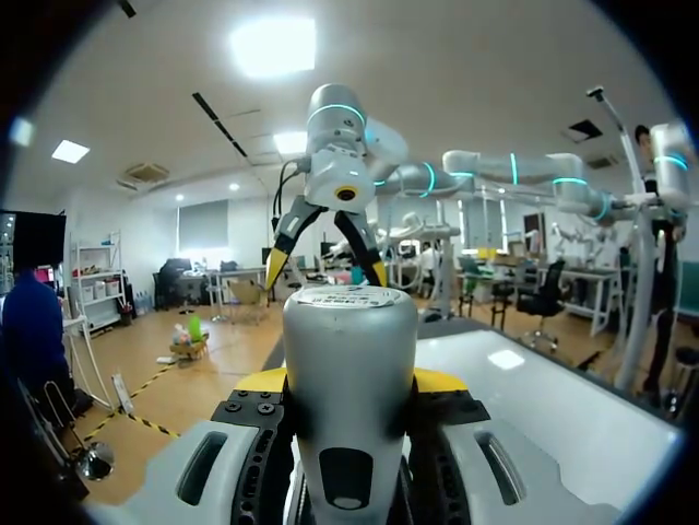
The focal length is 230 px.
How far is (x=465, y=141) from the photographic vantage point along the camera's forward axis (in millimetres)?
2777

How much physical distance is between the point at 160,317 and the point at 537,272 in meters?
7.059

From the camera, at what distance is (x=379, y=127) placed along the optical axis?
1.224 ft

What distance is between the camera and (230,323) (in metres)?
3.267

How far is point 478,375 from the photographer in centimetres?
38.6

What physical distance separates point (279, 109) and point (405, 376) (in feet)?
9.090

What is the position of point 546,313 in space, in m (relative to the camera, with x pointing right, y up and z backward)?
(1.908, -0.424, -1.695)

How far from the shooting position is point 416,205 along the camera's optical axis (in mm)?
4800

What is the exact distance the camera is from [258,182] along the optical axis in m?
4.028

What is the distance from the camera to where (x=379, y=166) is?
1.345 feet

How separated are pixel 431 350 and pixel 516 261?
3957mm

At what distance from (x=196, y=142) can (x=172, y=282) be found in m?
3.375

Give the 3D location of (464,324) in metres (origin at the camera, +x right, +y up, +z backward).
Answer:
(0.370, -0.180, -0.707)

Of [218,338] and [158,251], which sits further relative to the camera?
[158,251]

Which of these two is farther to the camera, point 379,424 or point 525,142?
point 525,142

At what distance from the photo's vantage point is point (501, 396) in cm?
30.0

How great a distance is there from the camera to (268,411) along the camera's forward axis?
6.5 cm

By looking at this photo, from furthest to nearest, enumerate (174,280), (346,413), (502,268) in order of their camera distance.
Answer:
(174,280) > (502,268) > (346,413)

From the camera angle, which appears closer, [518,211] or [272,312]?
[272,312]

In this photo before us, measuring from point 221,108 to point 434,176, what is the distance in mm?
2464

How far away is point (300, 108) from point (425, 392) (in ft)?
9.091

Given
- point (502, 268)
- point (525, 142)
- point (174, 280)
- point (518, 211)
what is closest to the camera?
point (525, 142)

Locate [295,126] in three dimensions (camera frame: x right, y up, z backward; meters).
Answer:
(-0.747, 1.805, -2.420)
